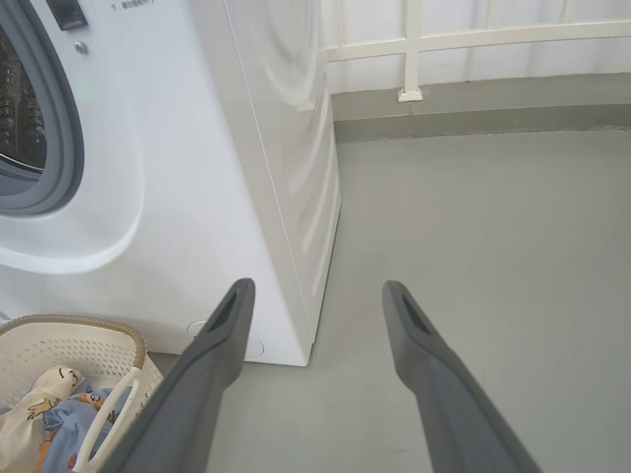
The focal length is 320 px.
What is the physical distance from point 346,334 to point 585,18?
103.5cm

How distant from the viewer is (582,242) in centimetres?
57.2

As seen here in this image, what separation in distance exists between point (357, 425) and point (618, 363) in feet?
1.145

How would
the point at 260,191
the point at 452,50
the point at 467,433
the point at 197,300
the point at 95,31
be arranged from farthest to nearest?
1. the point at 452,50
2. the point at 197,300
3. the point at 260,191
4. the point at 95,31
5. the point at 467,433

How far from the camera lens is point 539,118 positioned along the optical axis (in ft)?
2.784

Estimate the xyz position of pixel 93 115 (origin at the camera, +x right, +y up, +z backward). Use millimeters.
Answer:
(-181, 98, -253)

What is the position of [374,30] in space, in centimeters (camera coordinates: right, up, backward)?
(16.5, 57.0, -88.2)

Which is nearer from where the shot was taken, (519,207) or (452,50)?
(519,207)

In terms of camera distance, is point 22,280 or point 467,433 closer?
point 467,433

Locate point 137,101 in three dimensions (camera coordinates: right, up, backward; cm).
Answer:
(-12.4, 9.4, -21.8)

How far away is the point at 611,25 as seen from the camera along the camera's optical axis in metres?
0.789

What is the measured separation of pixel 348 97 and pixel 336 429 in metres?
0.975

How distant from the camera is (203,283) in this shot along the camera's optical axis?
0.353 meters

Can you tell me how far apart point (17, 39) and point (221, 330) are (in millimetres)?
283

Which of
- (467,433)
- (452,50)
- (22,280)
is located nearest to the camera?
(467,433)

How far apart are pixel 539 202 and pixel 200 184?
2.262 feet

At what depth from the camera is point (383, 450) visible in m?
0.381

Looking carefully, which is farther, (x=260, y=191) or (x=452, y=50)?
(x=452, y=50)

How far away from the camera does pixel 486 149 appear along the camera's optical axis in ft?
2.784

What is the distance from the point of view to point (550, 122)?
0.849 meters

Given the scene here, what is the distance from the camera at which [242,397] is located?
1.503 ft

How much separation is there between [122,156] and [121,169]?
0.016 metres

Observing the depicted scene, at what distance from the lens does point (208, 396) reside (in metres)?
0.068
